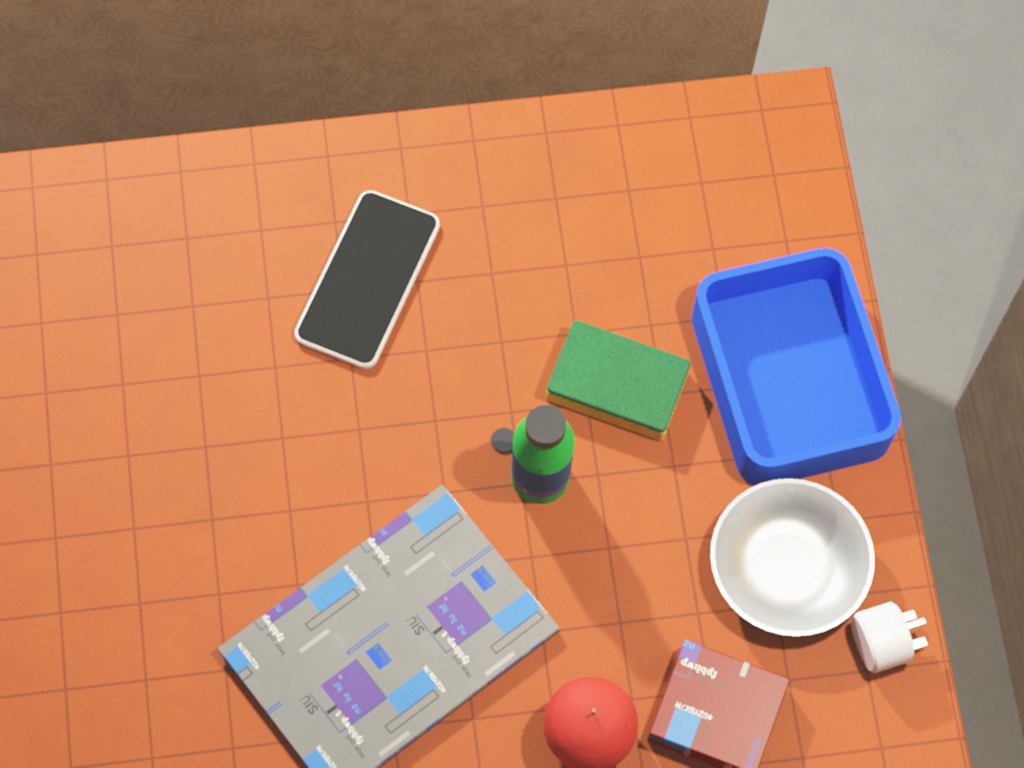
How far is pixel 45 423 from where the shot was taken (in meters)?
1.908

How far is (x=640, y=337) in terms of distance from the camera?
1.946m

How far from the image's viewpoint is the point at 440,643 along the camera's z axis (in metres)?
1.841

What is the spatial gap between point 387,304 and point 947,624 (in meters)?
1.109

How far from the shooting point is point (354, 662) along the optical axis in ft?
6.016

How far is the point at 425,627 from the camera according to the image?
1.845 metres

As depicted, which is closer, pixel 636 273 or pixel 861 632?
pixel 861 632

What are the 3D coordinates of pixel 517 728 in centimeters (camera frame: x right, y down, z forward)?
(0.4, 25.6, 182.9)

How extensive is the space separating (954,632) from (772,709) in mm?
1047

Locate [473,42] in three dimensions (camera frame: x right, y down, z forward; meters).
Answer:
(-0.036, -0.323, 2.328)

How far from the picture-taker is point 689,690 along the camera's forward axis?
181.7 cm

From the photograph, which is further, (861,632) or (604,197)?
(604,197)

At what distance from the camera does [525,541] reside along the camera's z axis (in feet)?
6.175

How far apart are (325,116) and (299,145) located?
43.1 cm

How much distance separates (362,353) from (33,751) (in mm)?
394

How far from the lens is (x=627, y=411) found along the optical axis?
1.896 m
